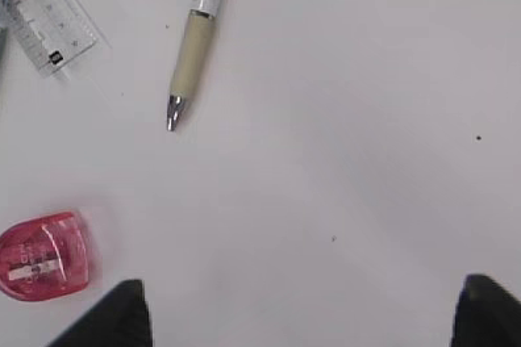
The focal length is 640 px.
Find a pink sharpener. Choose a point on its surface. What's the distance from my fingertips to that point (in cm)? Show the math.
Where the fingertips would meet: at (299, 296), depth ≈ 12.1 cm
Pink sharpener: at (40, 256), depth ≈ 28.8 cm
Forward = object depth − fingertip depth = 28.8 − 12.1 = 16.7 cm
Right of the fingertips ≈ -11.7 cm
Down from the fingertips ≈ 1.7 cm
Distance = √(forward² + right² + down²) = √(16.7² + (-11.7)² + 1.7²) = 20.5 cm
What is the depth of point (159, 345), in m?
0.301
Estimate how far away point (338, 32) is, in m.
0.295
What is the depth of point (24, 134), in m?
0.303
